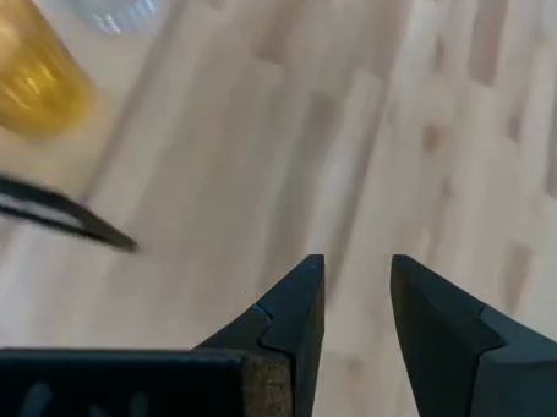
the move, not forward, that aims the claw at the yellow vase located at (12,65), in m?
Answer: Left by 0.168 m, up by 0.054 m
